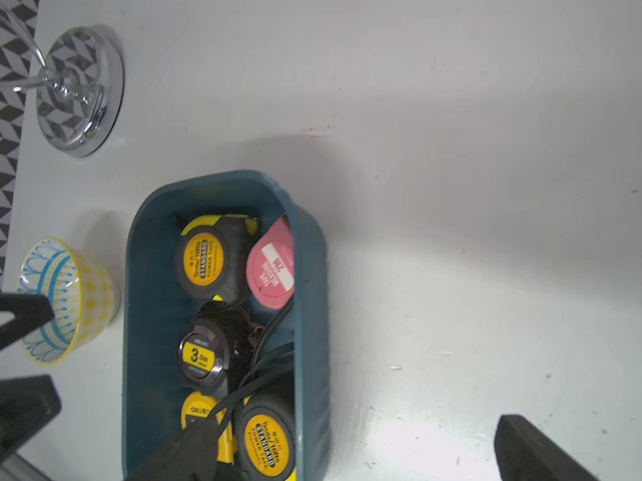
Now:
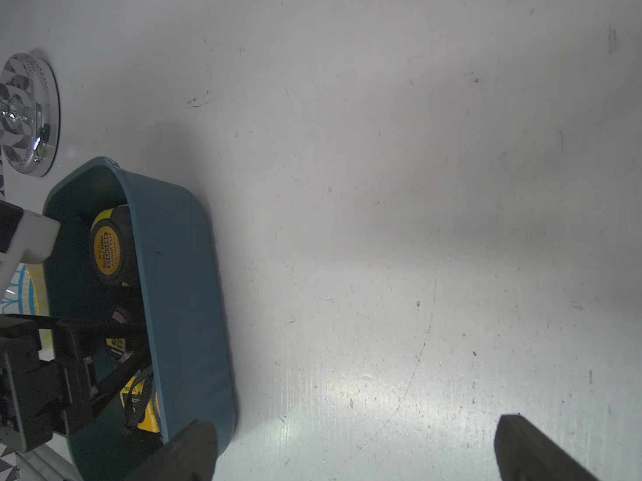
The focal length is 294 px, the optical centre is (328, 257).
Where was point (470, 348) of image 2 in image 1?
[600, 425]
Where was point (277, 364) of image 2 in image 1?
[372, 409]
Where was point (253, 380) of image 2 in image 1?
[338, 421]
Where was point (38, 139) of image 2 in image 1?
[91, 121]
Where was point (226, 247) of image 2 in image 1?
[326, 280]
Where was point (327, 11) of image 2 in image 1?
[484, 86]
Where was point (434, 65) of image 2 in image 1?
[593, 164]
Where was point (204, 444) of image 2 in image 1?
on the gripper
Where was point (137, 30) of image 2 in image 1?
[245, 43]
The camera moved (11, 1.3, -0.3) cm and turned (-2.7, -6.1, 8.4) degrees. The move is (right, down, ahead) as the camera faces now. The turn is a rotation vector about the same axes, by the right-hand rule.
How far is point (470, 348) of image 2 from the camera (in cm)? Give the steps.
Match in image 1: (600, 425)
Lens distortion: small, but non-square pixels can throw off triangulation
Depth ≈ 15.9 cm
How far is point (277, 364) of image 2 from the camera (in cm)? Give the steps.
Match in image 1: (372, 409)
Lens distortion: small, but non-square pixels can throw off triangulation
Depth ≈ 22.4 cm
